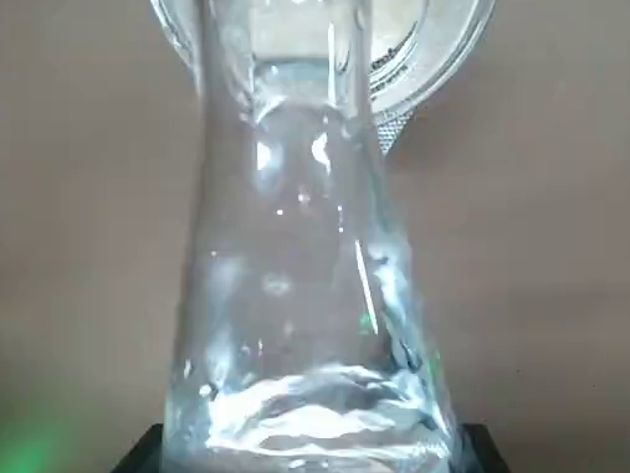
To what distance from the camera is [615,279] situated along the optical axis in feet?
1.360

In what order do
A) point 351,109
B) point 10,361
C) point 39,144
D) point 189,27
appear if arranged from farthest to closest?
point 10,361
point 39,144
point 351,109
point 189,27

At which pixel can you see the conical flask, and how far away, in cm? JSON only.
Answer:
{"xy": [312, 335], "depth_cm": 25.5}

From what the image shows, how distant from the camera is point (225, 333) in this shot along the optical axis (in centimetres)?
25.7

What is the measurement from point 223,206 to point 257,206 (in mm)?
37

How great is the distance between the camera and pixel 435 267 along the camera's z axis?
42.0cm

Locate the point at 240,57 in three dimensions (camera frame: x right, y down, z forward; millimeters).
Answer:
(-45, -110, 306)

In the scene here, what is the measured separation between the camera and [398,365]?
236mm

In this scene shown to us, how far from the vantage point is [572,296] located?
42.3 centimetres

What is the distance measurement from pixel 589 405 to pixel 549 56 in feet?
1.138

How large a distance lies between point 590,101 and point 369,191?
0.608ft

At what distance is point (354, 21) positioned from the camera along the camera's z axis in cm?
30.4

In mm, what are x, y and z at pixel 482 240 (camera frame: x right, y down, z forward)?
(146, 3, 408)

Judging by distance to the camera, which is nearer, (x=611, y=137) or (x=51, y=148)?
(x=611, y=137)

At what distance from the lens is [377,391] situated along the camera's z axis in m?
0.203

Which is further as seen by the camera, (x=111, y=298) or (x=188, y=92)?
(x=111, y=298)

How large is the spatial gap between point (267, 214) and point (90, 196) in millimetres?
183

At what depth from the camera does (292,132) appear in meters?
0.322
